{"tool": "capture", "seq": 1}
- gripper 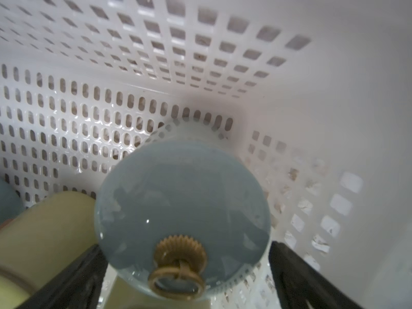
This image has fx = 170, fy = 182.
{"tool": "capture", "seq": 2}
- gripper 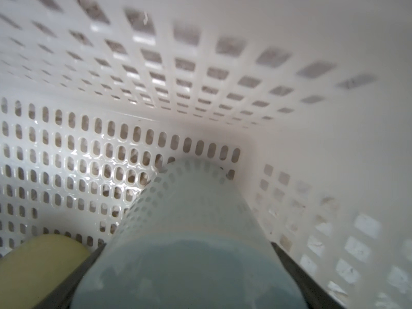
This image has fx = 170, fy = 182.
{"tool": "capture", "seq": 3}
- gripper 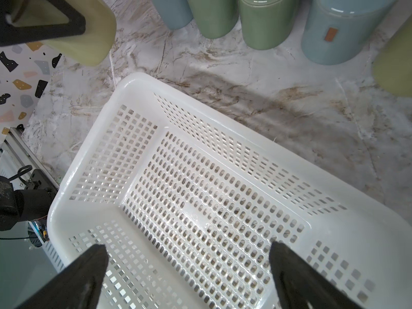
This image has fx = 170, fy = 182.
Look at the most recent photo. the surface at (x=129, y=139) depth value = 28.3 cm
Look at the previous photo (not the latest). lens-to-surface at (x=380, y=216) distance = 6.8 cm
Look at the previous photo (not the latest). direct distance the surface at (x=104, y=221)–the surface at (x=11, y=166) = 8.0 cm
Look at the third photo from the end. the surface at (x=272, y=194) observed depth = 11.6 cm
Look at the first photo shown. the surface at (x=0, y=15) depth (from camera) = 7.3 cm
